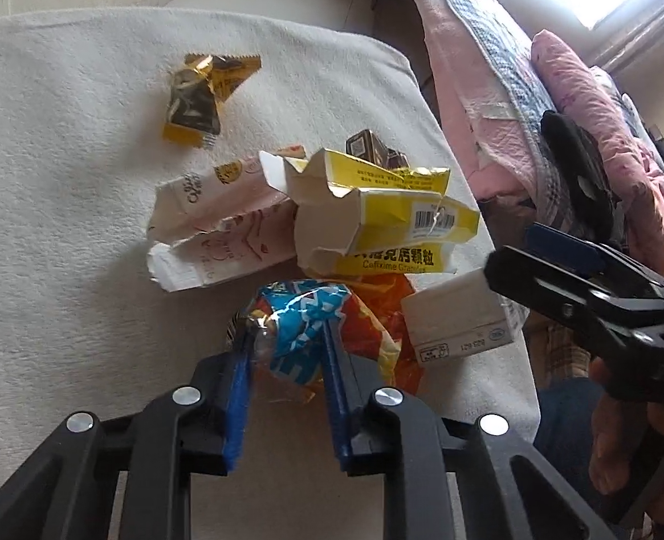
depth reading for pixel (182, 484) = 54 mm
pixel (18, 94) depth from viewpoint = 126 mm
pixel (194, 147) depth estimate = 183 mm
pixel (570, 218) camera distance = 412 mm
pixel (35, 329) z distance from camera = 111 mm
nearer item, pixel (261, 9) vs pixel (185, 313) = pixel (185, 313)
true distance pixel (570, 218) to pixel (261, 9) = 1218 mm
